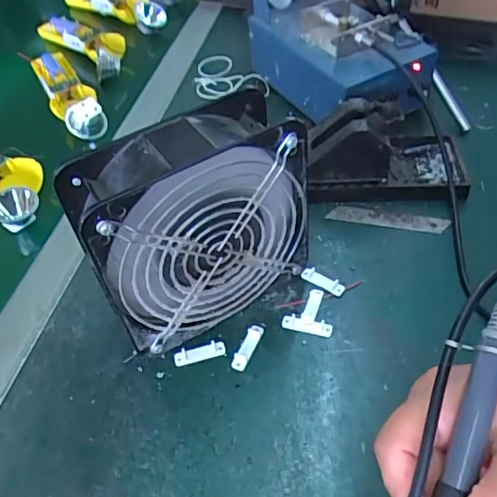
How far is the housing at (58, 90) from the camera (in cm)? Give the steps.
Edges: (46, 52), (96, 139)
True size ≈ 12.3 cm
Size in pixels = √((96 - 46)² + (139 - 52)²) = 100 px
Focal length ≈ 510 px
Depth = focal length · true size / size in pixels = 510 · 12.3 / 100 = 62.7 cm
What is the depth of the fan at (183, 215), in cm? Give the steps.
Edges: (81, 245), (307, 134)
True size ≈ 17.4 cm
Size in pixels = √((307 - 81)² + (245 - 134)²) = 252 px
Depth = focal length · true size / size in pixels = 510 · 17.4 / 252 = 35.2 cm
